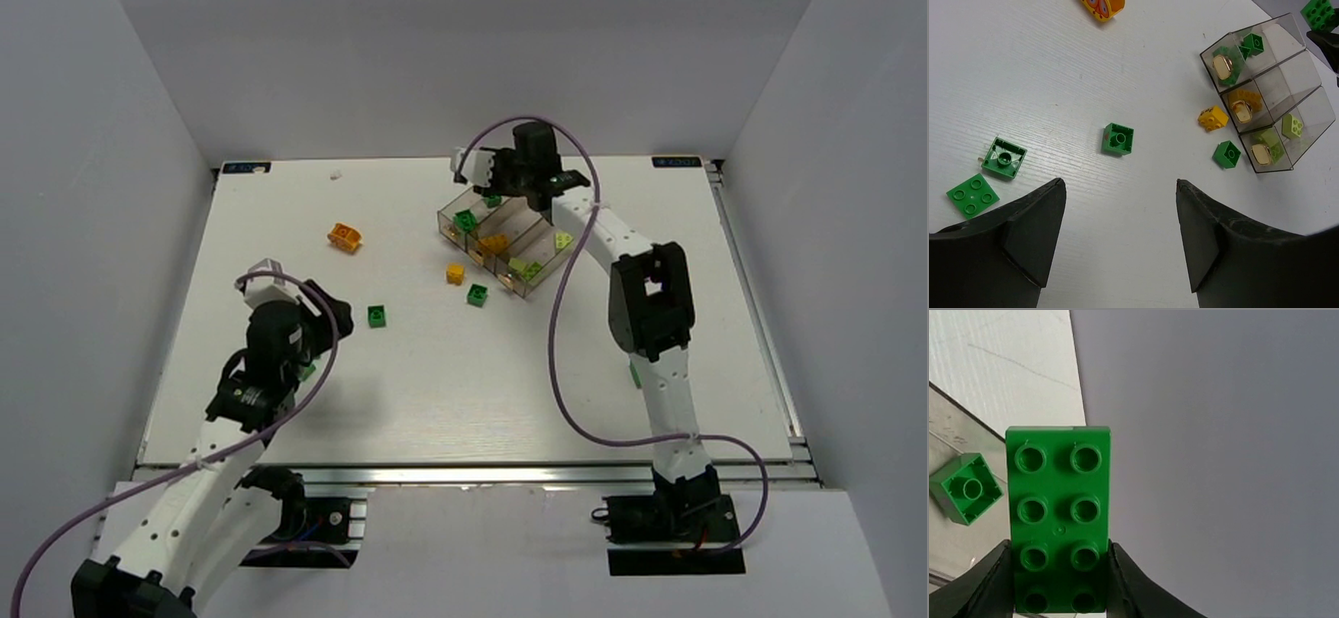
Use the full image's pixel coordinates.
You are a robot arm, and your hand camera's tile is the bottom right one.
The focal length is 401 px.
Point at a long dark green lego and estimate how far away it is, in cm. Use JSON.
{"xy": [1059, 514], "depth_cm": 12.8}
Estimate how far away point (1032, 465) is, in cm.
12.3
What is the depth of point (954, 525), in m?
0.260
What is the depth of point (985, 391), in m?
0.266
